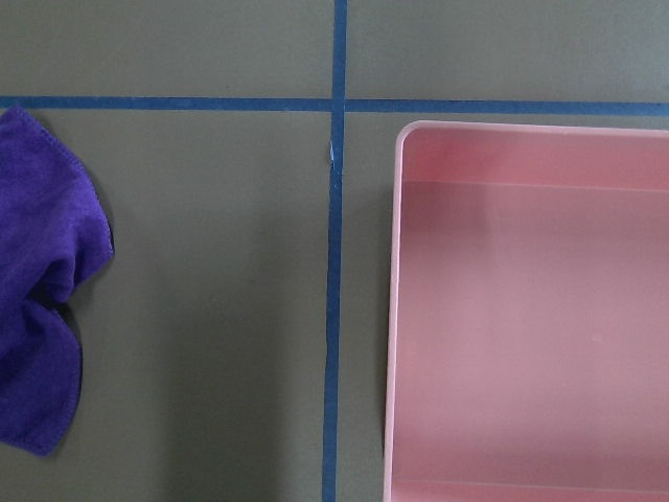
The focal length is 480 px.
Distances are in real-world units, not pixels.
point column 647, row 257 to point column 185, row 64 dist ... 38.2 centimetres
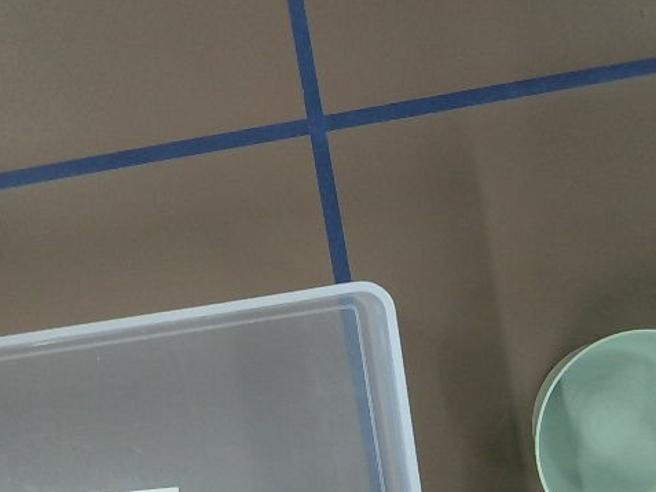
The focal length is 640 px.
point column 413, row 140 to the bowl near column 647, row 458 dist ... 23.0 centimetres
